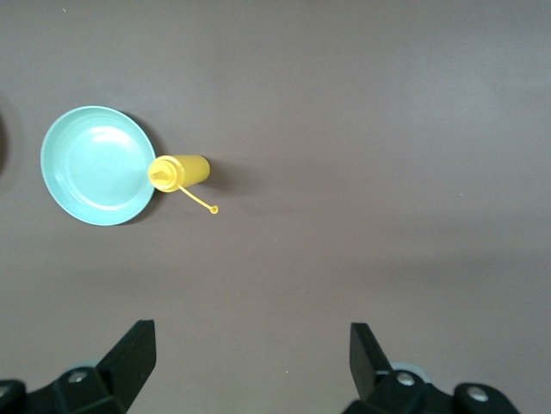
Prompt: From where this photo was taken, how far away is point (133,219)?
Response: approx. 59.1 cm

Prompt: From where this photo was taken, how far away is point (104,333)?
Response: approx. 63.4 cm

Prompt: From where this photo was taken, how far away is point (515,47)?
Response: approx. 51.3 cm

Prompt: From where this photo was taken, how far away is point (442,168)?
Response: approx. 55.0 cm

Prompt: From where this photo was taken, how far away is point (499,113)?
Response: approx. 53.1 cm

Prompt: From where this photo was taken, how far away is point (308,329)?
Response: approx. 61.4 cm

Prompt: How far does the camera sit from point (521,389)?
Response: approx. 61.5 cm

